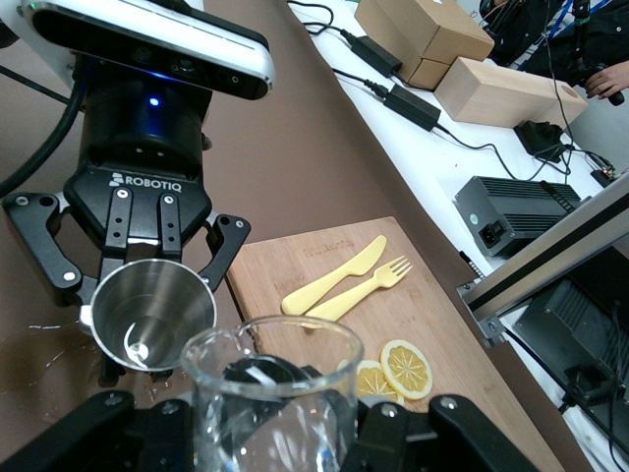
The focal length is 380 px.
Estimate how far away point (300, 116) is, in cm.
60.2
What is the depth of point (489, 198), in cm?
55.9
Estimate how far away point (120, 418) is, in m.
0.099
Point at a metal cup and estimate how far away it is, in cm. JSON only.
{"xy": [151, 304], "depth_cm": 19.4}
